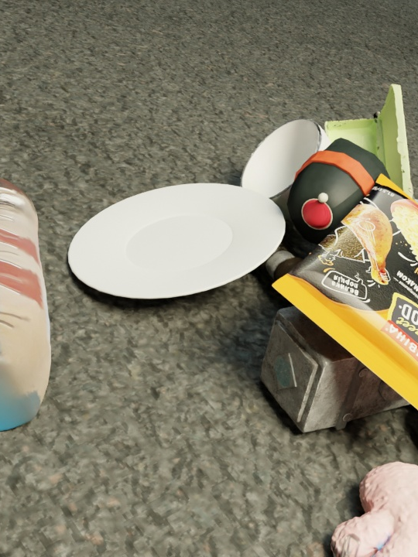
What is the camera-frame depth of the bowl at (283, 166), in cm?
79.8
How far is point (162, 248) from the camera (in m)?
0.683
